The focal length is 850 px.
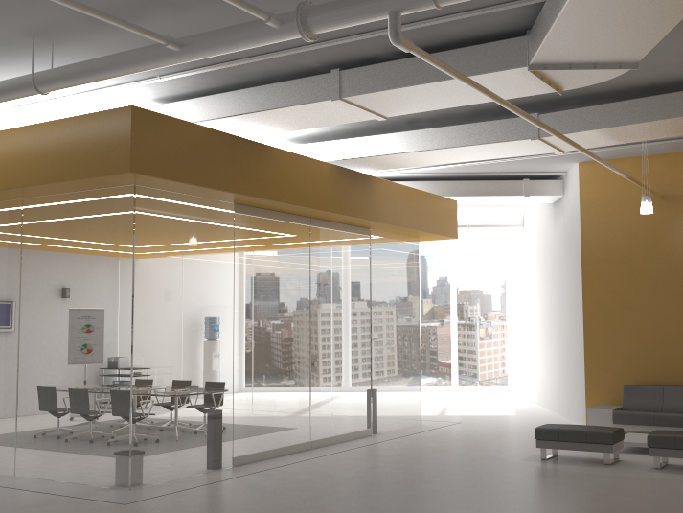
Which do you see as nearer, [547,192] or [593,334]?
[593,334]

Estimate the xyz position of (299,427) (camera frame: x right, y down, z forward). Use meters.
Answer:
(-0.58, 2.36, 11.78)

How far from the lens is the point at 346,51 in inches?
339

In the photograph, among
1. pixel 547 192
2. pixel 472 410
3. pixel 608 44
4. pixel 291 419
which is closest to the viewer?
pixel 608 44

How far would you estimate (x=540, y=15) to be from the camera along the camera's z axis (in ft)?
23.7

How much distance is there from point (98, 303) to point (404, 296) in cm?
634

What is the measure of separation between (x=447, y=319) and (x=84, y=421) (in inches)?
557

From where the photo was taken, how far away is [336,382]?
1265 centimetres

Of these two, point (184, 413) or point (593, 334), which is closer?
point (184, 413)

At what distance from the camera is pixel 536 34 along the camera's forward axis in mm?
7410

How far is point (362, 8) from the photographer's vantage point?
6177 millimetres

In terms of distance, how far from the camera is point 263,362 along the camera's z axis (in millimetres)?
11179

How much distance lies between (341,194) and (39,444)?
16.8ft

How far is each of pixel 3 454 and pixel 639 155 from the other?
10517 millimetres

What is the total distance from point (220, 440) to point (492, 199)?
26.2 ft

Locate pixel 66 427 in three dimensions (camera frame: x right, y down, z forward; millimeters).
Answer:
(-3100, 1923, 9654)

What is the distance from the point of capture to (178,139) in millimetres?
9255

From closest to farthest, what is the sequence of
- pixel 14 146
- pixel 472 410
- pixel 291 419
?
pixel 14 146 < pixel 291 419 < pixel 472 410

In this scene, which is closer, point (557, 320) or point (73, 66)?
point (73, 66)

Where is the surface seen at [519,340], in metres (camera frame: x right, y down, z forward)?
(4.33, 2.05, 20.58)

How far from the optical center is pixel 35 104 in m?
10.6

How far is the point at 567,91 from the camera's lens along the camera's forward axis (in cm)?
1011

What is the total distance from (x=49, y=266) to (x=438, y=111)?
17.0 feet
